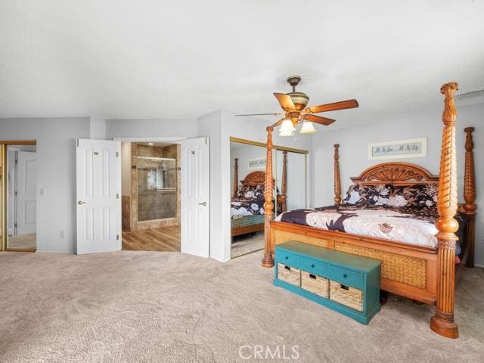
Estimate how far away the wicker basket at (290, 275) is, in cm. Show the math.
Edge pixels: (277, 271), (300, 278)
Real size ≈ 27.9 cm
Apparent size = √((300 − 277)² + (278 − 271)²) = 24 px
Focal length ≈ 240 px
Distance = focal length × real size / apparent size = 240 × 27.9 / 24 = 279.0 cm
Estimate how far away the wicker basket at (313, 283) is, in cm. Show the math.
Edge pixels: (300, 280), (328, 289)
Real size ≈ 30.5 cm
Apparent size = √((328 − 300)² + (289 − 280)²) = 29 px
Distance = focal length × real size / apparent size = 240 × 30.5 / 29 = 252.4 cm
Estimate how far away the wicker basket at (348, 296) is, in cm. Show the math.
Edge pixels: (329, 288), (362, 301)
Real size ≈ 33.8 cm
Apparent size = √((362 − 329)² + (301 − 288)²) = 35 px
Distance = focal length × real size / apparent size = 240 × 33.8 / 35 = 231.8 cm
